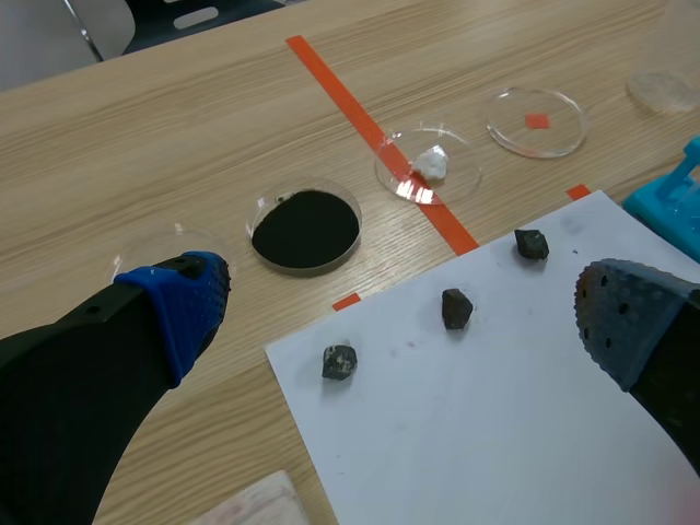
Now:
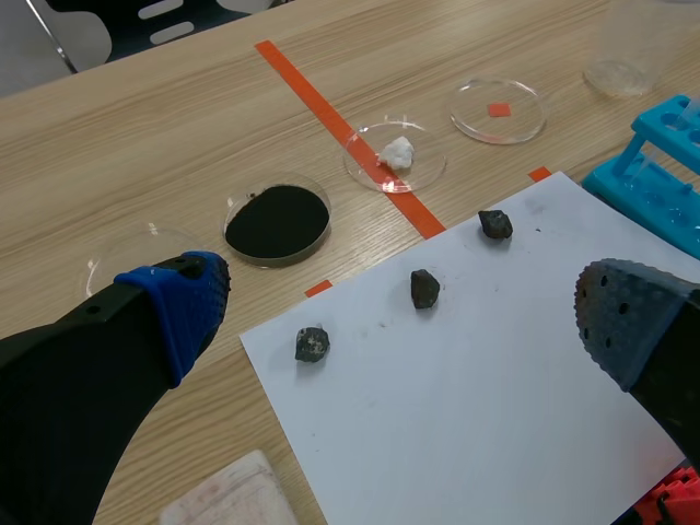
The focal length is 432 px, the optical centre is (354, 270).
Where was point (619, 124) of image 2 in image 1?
[663, 142]
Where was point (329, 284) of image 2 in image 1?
[358, 298]
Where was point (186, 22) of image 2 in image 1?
[211, 7]
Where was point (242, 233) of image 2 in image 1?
[269, 239]
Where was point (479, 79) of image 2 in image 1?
[518, 87]
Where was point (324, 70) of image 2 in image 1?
[356, 70]
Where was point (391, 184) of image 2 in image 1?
[423, 195]
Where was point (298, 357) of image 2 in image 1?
[325, 375]
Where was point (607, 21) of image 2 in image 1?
[658, 32]
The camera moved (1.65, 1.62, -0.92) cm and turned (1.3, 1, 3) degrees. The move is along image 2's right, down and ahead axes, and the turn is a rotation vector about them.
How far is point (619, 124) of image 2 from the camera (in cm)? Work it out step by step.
In image 1: (663, 142)
Lens distortion: small
With the camera's turn undone = (663, 142) rotated by (-1.3, -1, -3) degrees = (643, 139)
Parallax in x = 643 − 619 = 24 px
Pixels from centre = 643 − 354 = 289 px
Depth = (focal length × move right − pixels from centre × move ahead) / parallax = (432 × 1.65 − 289 × (-0.92)) / 24 = (712.8 − (-265.88)) / 24 = 978.68 / 24 = 40.8 cm
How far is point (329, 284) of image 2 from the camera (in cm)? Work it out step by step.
In image 1: (358, 298)
Lens distortion: small
With the camera's turn undone = (358, 298) rotated by (-1.3, -1, -3) degrees = (352, 308)
Parallax in y = 308 − 284 = 24 px
Pixels from centre = 308 − 270 = 38 px
Depth = (focal length × move down − pixels from centre × move ahead) / parallax = (432 × 1.62 − 38 × (-0.92)) / 24 = (699.84 − (-34.96)) / 24 = 734.8 / 24 = 30.6 cm
